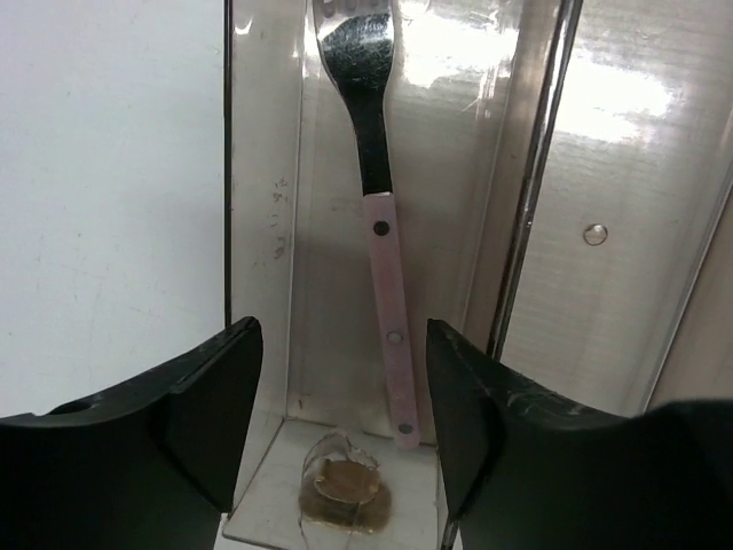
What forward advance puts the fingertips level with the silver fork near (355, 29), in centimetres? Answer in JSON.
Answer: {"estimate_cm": 6.4}
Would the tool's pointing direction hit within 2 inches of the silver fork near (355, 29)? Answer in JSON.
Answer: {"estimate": false}
